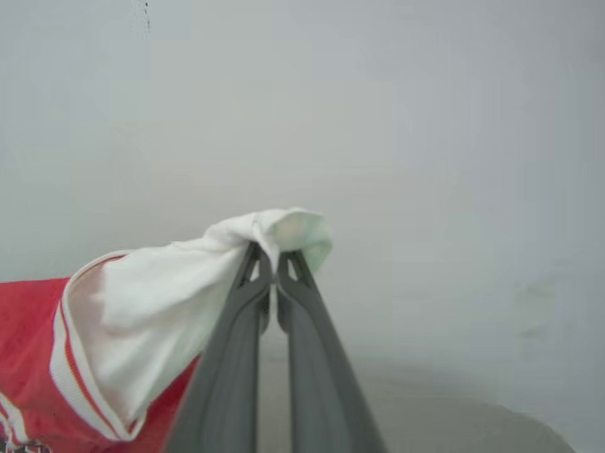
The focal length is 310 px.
- farther from camera: pixel (360, 99) or pixel (488, 334)?
= pixel (488, 334)
- Quick one: depth of pixel (568, 187) (centimeters)?
= 47.4
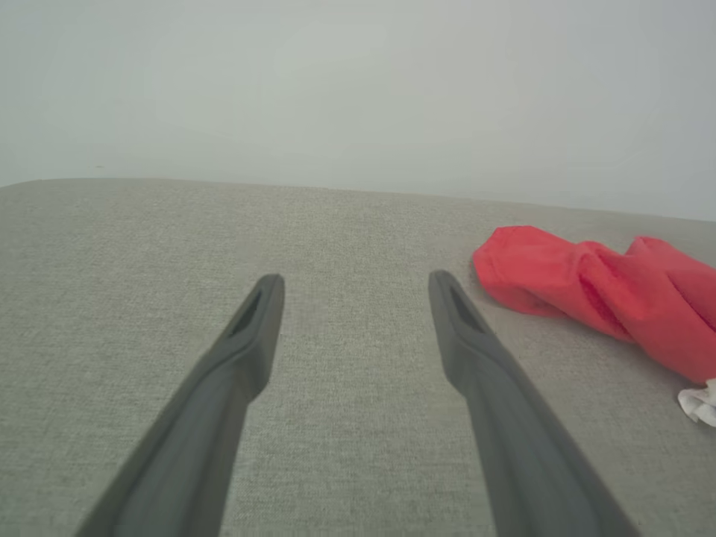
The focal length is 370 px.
- farther from camera: pixel (385, 341) or pixel (616, 138)?
= pixel (616, 138)
- Quick one: depth of pixel (401, 505) (centimeters)?
= 16.5
